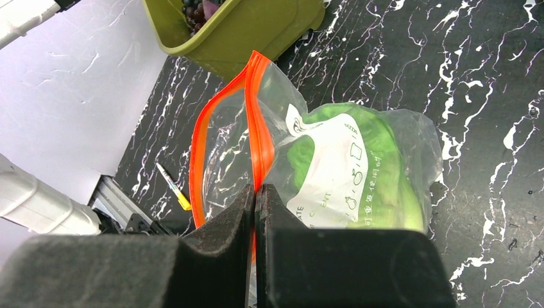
### How far from the camera would you say pixel x=289, y=190 is?
[A] 34.7cm
[B] 16.6cm
[B]

### More than 4cm between the camera and pixel x=285, y=222?
[A] No
[B] Yes
[B]

### Estimate the distance between the camera and pixel x=385, y=39.
[A] 41.7cm
[B] 82.1cm
[C] 10.7cm
[D] 21.1cm
[A]

### Please determine how far apart pixel x=285, y=222 and pixel x=289, y=190 are.
[A] 7.6cm
[B] 16.6cm
[C] 1.6cm
[D] 3.5cm
[A]

### Please compare pixel x=229, y=77 and pixel x=244, y=224 and say which is nearer to the camera.
[A] pixel x=229, y=77
[B] pixel x=244, y=224
[B]

### Are the camera and pixel x=327, y=90 separated by more than 100cm?
[A] Yes
[B] No
[B]

